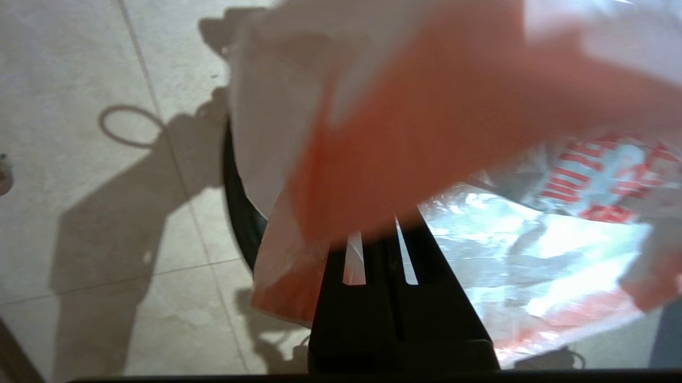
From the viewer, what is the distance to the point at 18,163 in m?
0.424

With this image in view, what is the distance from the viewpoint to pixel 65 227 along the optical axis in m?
0.457

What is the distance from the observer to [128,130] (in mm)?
423

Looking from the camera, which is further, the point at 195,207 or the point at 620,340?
the point at 620,340

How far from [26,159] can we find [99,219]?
0.106m

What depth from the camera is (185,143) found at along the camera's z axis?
43.6 centimetres

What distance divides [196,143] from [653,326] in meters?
0.860

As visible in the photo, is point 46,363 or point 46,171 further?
point 46,363

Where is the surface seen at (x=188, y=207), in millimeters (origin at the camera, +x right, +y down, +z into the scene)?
(-204, 15, 464)

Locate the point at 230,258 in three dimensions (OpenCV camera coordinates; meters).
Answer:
(-0.159, 0.089, 0.499)

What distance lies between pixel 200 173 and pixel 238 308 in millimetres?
218

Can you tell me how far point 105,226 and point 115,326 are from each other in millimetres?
167

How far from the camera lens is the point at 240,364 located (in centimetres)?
56.9

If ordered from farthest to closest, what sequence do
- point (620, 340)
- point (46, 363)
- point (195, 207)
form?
1. point (620, 340)
2. point (46, 363)
3. point (195, 207)

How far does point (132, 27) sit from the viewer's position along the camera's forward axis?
0.388m

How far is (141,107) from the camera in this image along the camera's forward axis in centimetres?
41.6

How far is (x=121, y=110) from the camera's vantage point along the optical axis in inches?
16.31

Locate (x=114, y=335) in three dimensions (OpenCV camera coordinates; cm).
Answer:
(-34.4, 21.1, 52.3)

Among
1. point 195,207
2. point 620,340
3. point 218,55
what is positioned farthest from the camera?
point 620,340

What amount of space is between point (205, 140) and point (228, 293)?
0.755 feet

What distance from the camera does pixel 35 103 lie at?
40.4cm

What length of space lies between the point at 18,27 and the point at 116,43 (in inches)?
3.94

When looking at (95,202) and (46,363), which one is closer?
(95,202)
